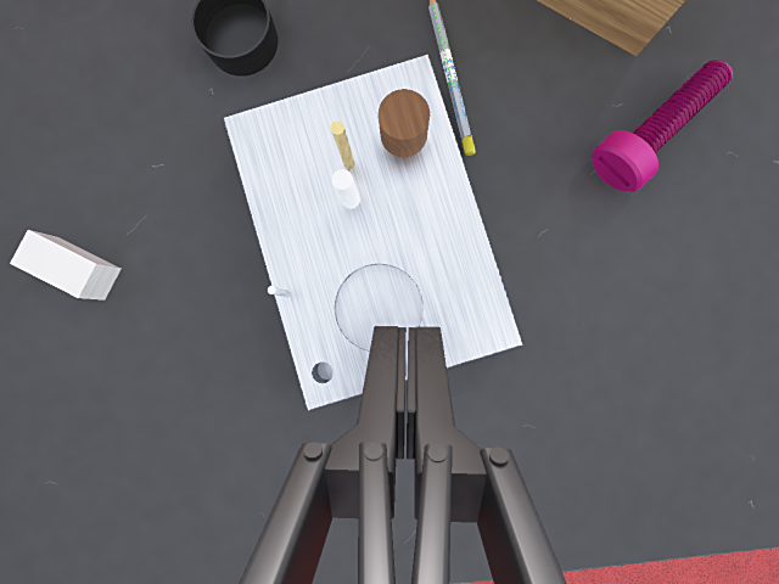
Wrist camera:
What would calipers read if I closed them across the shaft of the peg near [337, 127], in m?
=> ~0.007 m
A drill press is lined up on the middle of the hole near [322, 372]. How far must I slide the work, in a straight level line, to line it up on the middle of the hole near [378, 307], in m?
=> ~0.051 m
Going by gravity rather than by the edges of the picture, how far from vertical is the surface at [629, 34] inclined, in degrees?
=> ~0 degrees
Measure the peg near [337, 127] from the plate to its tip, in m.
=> ~0.052 m
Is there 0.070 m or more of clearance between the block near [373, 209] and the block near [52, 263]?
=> yes
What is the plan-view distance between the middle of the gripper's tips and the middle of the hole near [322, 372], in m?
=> ~0.053 m
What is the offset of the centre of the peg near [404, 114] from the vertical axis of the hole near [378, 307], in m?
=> ~0.107 m
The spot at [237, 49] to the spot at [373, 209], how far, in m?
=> ~0.159 m
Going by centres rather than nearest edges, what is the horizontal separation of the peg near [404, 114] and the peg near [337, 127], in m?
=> ~0.038 m
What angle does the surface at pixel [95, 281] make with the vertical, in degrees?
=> ~0 degrees
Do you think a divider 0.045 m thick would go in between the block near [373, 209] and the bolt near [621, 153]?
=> yes
